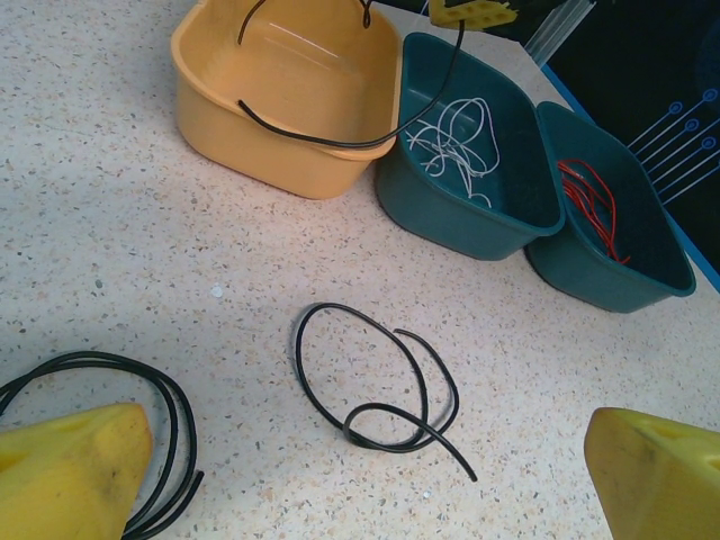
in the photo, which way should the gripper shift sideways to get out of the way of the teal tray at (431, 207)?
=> Left
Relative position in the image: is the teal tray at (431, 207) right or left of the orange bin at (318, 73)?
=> Right
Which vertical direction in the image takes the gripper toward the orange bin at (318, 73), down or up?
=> Up
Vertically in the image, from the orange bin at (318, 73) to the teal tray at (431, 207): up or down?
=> Down
